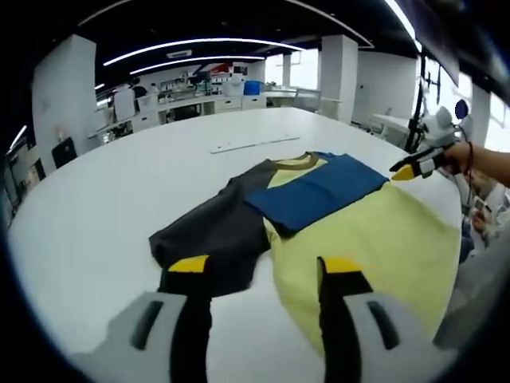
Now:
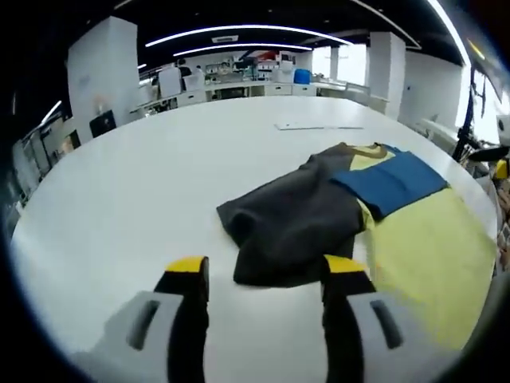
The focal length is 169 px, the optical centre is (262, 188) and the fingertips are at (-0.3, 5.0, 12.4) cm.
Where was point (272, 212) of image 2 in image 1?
[185, 241]
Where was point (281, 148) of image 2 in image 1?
[208, 173]
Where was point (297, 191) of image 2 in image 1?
[209, 218]
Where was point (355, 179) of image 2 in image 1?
[265, 199]
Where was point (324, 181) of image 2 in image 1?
[239, 203]
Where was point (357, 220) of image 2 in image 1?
[260, 240]
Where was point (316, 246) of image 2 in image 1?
[218, 269]
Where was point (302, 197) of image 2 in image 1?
[213, 223]
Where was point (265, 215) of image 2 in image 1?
[179, 243]
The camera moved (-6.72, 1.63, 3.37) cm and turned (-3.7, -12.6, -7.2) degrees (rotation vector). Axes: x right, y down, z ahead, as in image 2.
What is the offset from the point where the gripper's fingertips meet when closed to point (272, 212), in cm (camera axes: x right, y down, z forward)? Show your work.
Match in image 1: (185, 241)
Lens distortion: too large to triangulate
Depth ≈ 16.8 cm
Right of the camera = (x − centre x) × depth / focal length = (272 − 262) × 16.8 / 169 = 1.0 cm
Down from the camera = (y − centre y) × depth / focal length = (212 − 188) × 16.8 / 169 = 2.4 cm
From the fingertips = (right, down, depth) − fingertips = (1.0, 2.4, 16.8) − (-0.3, 5.0, 12.4) = (1.3, -2.6, 4.4) cm
If I closed now, would that point be between the fingertips? no
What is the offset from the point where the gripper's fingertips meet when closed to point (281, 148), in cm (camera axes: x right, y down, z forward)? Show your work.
Match in image 1: (208, 173)
Lens distortion: too large to triangulate
Depth ≈ 31.6 cm
Right of the camera ≈ 3.6 cm
Down from the camera ≈ -7.8 cm
From the fingertips = (right, down, depth) − fingertips = (3.6, -7.8, 31.6) − (-0.3, 5.0, 12.4) = (3.9, -12.8, 19.2) cm
If I closed now, would that point be between the fingertips? no
